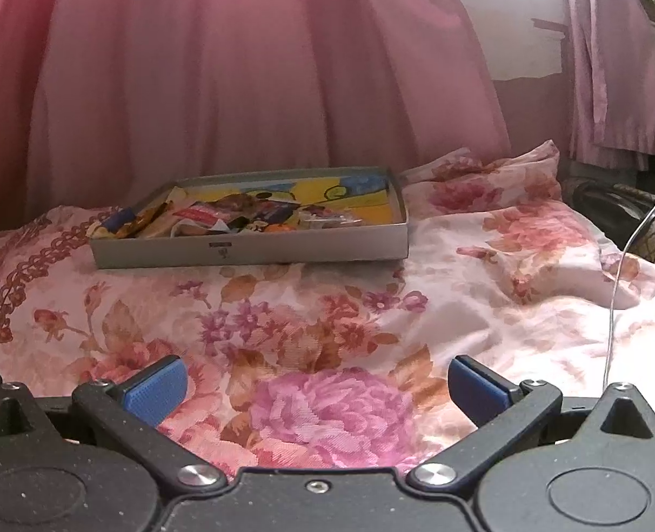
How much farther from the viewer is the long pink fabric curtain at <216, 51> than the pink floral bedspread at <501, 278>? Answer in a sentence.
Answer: The extra depth of the long pink fabric curtain at <216, 51> over the pink floral bedspread at <501, 278> is 23.2 centimeters.
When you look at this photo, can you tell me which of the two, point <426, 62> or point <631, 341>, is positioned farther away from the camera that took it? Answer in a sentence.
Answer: From the camera's viewpoint, the farther of point <426, 62> and point <631, 341> is point <426, 62>.
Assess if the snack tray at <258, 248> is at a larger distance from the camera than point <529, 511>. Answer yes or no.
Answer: yes
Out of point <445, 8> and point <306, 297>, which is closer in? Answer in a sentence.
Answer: Between point <445, 8> and point <306, 297>, the one that comes first in depth is point <306, 297>.
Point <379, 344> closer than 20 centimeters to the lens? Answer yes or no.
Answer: no
